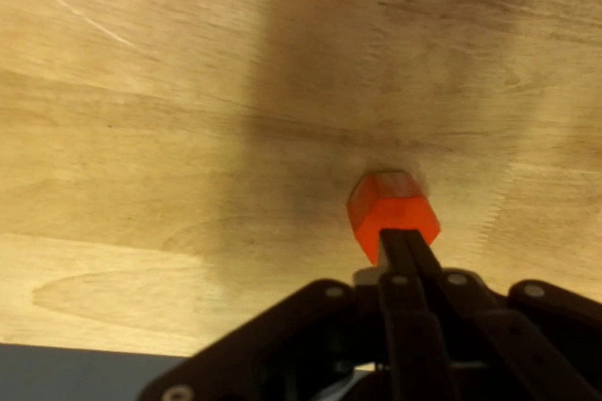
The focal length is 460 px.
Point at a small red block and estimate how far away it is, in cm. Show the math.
Location: (396, 211)
Endpoints: (350, 225), (427, 198)
Apparent size = √((427 - 350)² + (225 - 198)²) = 82 px
Physical size ≈ 3.5 cm
Distance from the camera = focal length · physical size / apparent size = 460 · 3.5 / 82 = 19.6 cm
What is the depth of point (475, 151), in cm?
21.9
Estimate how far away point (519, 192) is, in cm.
23.2
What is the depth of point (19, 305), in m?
0.237
